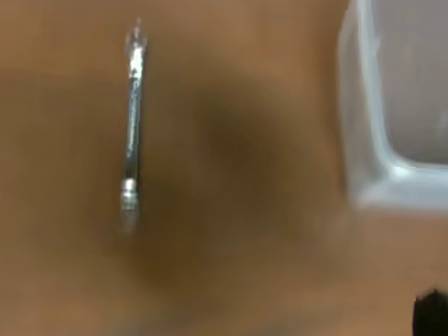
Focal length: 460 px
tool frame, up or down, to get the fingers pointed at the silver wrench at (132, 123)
down

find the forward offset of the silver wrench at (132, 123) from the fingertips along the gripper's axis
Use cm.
27.0

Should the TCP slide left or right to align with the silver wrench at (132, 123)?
left

